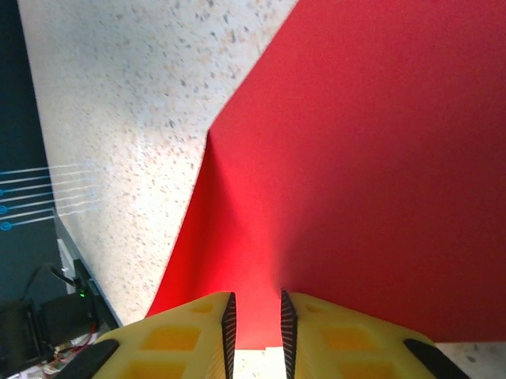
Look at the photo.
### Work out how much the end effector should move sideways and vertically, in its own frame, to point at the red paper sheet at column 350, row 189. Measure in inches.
Right 1.0 in, up 1.3 in.

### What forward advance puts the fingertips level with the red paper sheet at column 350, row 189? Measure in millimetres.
~13 mm.

